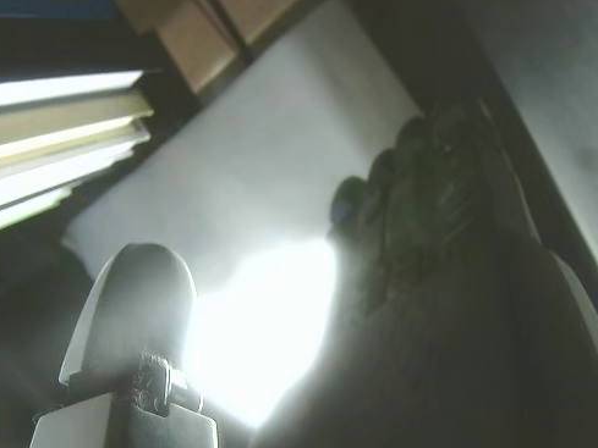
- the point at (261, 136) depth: 46.4 cm
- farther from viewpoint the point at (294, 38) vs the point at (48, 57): the point at (294, 38)
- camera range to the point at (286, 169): 46.6 cm
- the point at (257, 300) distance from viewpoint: 54.2 cm
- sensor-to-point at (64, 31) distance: 30.1 cm
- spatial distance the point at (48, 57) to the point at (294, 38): 22.5 cm
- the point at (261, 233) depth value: 50.4 cm
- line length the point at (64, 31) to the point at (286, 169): 23.0 cm
